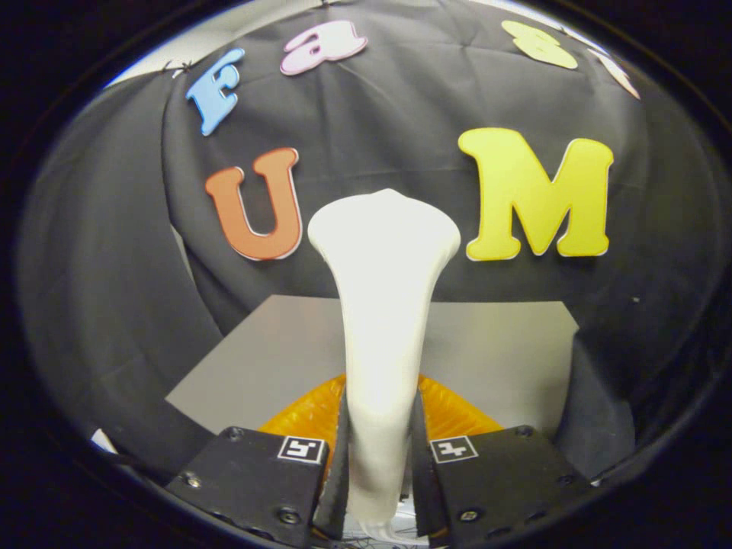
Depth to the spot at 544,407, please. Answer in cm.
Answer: Approx. 14.1 centimetres
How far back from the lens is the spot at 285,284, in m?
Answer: Approx. 0.582 metres
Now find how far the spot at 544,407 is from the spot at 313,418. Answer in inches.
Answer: Approx. 7.9 inches
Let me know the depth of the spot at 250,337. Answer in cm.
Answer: Approx. 31.3 centimetres
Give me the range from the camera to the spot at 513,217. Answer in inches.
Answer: Approx. 15.9 inches
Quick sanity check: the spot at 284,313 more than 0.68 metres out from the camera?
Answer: No
